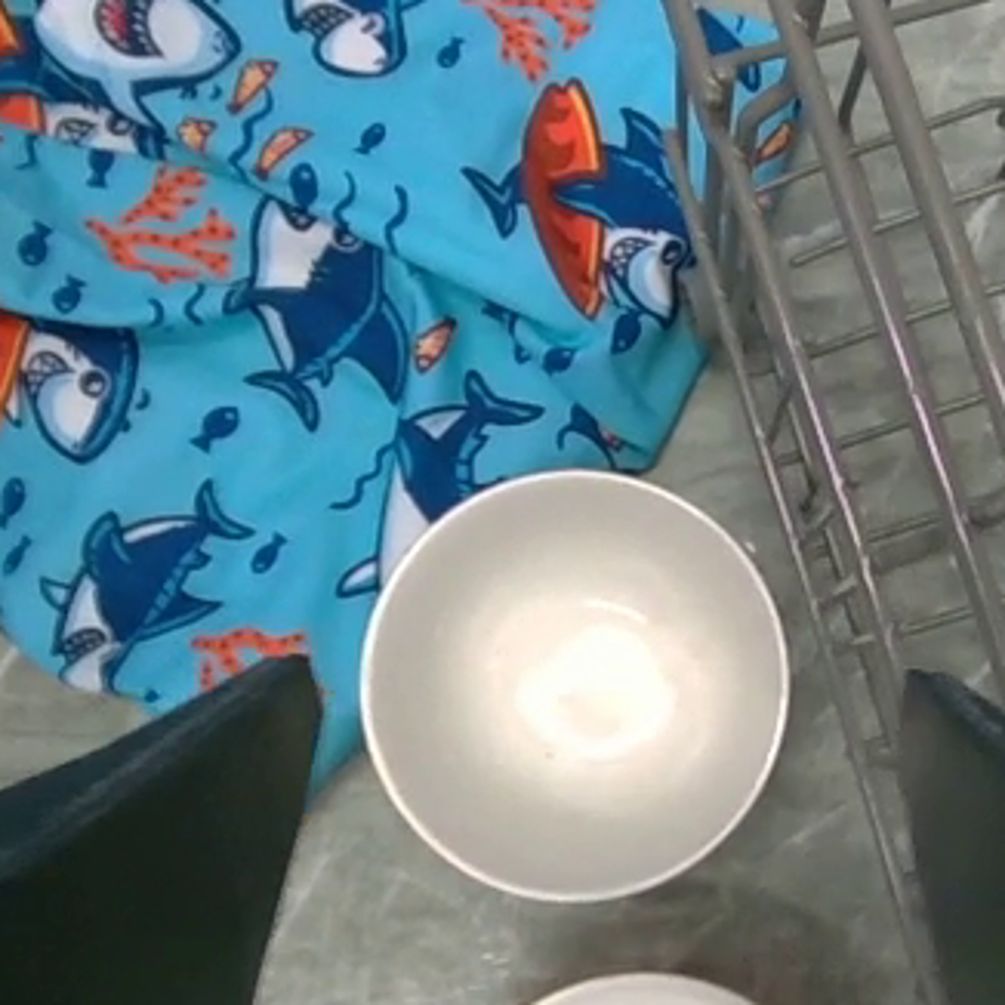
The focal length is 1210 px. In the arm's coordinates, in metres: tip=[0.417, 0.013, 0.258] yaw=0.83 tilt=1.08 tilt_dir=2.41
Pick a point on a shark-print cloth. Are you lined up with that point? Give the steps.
Shark-print cloth: at (235, 143)
Spot straight below the gripper: (642, 754)
Offset right in the image ≈ -0.123 m
Offset up in the image ≈ 0.176 m
Image right, in the arm's axes = (cos(yaw), sin(yaw)) = (cos(0.83), sin(0.83)) = (0.675, 0.738)
Image up, in the arm's axes = (-sin(yaw), cos(yaw)) = (-0.738, 0.675)
Move = offset right × image right + offset up × image up = -0.123 × (0.675, 0.738) + 0.176 × (-0.738, 0.675) = (-0.213, 0.028) m
Target = tip + move = (0.417, 0.013) + (-0.213, 0.028) = (0.204, 0.041) m
Length of the move = √((-0.213)² + 0.028²) = 0.215 m
Lined up (within 0.02 m)? 0.215 ≥ 0.02, so no
